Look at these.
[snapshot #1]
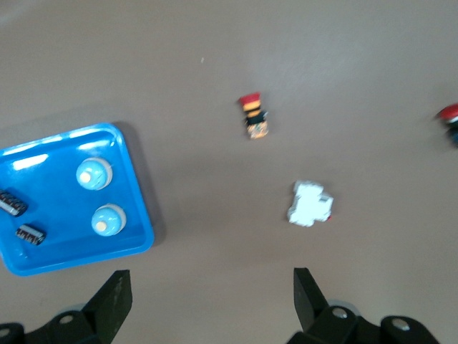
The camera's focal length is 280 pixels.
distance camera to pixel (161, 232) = 57.8 centimetres
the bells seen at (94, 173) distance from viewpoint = 51.9 centimetres
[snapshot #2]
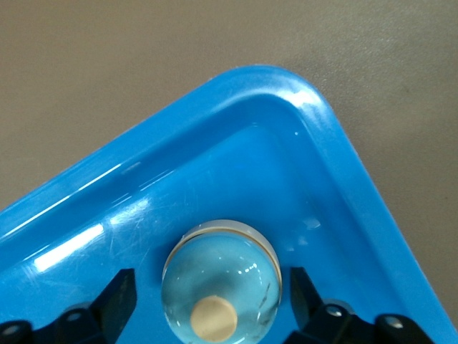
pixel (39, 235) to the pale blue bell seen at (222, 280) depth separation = 2.4 centimetres
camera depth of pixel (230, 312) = 11.5 centimetres
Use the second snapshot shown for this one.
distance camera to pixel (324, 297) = 15.4 centimetres
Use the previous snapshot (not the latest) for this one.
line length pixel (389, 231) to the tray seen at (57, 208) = 68.3 centimetres
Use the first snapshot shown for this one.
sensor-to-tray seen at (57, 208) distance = 57.5 centimetres
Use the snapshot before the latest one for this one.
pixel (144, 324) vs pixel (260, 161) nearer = pixel (260, 161)
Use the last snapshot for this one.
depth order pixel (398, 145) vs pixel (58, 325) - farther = pixel (398, 145)
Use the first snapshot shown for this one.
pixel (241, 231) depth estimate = 56.7 centimetres
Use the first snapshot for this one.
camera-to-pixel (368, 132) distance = 51.3 centimetres
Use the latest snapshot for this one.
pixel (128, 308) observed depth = 14.0 centimetres
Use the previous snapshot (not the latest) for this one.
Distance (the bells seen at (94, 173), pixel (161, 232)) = 17.7 centimetres
